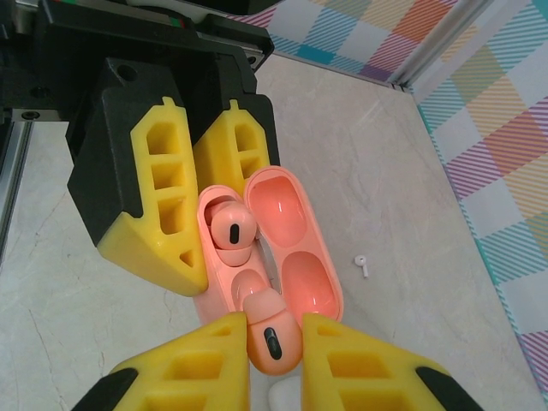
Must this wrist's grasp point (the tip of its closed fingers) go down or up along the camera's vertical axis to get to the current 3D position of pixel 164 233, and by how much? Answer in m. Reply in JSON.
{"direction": "up", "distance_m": 0.026}

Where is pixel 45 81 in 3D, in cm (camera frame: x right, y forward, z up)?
(-7.0, 10.4, 3.9)

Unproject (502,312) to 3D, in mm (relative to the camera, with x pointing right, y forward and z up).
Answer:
(391, 561, -179)

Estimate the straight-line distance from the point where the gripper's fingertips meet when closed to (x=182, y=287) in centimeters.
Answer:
3.7

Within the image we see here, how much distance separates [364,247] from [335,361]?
452 millimetres

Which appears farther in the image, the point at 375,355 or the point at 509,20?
the point at 509,20

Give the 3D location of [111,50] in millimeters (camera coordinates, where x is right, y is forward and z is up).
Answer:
(-48, 101, 47)

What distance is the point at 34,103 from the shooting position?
0.116 metres

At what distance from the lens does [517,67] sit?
23.87 inches

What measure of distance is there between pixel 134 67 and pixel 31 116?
5.3 cm

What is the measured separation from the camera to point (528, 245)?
568 mm

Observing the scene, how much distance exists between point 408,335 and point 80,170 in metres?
0.469

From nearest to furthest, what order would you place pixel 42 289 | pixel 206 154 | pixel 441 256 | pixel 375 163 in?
pixel 206 154 < pixel 42 289 < pixel 441 256 < pixel 375 163

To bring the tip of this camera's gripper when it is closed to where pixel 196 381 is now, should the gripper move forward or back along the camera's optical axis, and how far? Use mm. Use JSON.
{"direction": "back", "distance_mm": 33}

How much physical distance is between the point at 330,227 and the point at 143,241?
416 mm

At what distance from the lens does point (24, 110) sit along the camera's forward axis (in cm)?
11.8

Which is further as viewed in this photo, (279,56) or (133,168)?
(279,56)

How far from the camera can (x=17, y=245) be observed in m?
0.323

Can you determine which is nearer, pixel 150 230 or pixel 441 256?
pixel 150 230

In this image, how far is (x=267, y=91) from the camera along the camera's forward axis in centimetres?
57.8

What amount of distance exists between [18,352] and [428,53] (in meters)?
0.889

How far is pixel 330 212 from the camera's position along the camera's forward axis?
506mm

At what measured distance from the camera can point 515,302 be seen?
577 mm

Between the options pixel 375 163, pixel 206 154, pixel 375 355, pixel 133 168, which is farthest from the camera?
pixel 375 163

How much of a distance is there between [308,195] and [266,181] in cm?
39.1

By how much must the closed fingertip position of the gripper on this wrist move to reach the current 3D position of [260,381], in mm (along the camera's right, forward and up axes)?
(-11, 263, -151)

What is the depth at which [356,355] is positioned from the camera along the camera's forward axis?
0.070 m
